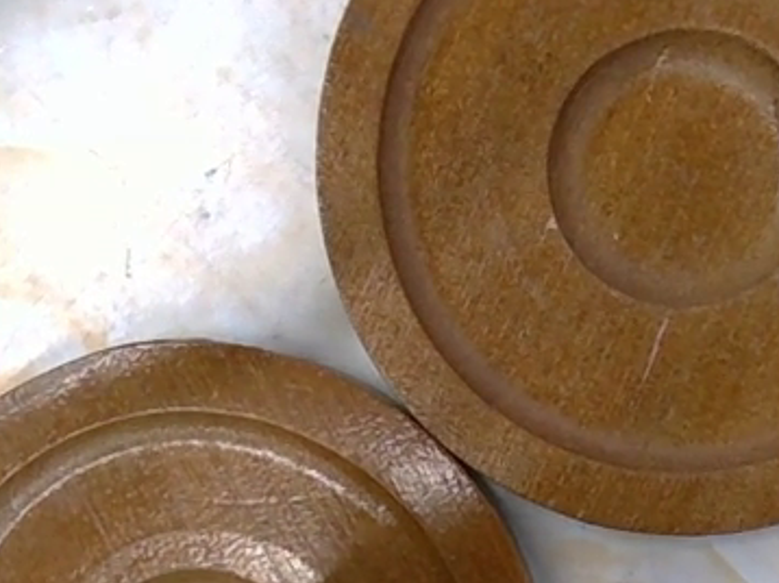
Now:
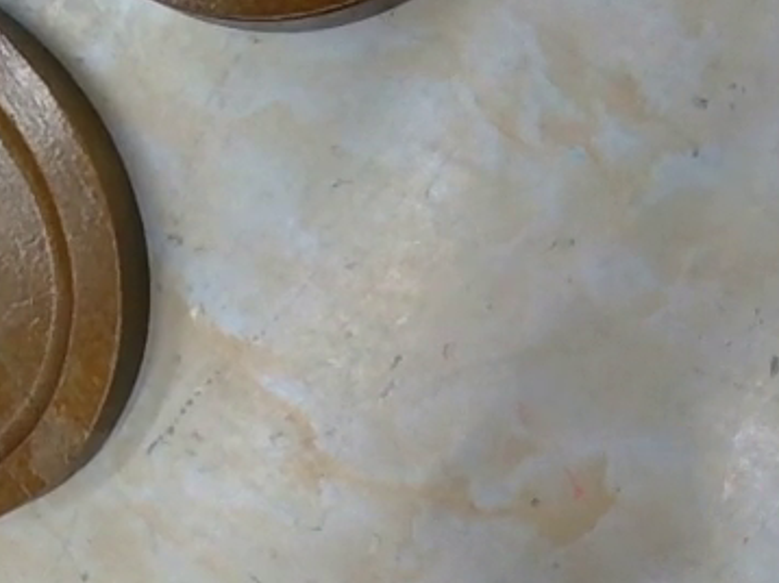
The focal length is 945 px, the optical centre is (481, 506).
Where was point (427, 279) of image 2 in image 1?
out of view
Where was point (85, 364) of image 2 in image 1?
out of view
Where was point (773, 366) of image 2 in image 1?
out of view
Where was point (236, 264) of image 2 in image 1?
out of view
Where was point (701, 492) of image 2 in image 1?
out of view
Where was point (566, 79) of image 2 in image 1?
out of view
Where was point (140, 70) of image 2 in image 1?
out of view
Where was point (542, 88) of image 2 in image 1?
out of view
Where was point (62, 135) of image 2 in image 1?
out of view
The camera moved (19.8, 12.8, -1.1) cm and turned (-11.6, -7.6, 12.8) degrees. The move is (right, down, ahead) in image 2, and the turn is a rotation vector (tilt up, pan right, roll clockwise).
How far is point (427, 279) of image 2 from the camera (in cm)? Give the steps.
Match in image 1: out of view, so can't triangulate
Depth by eye ≈ 17.7 cm
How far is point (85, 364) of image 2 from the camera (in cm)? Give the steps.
Match in image 1: out of view, so can't triangulate
Depth by eye ≈ 18.0 cm
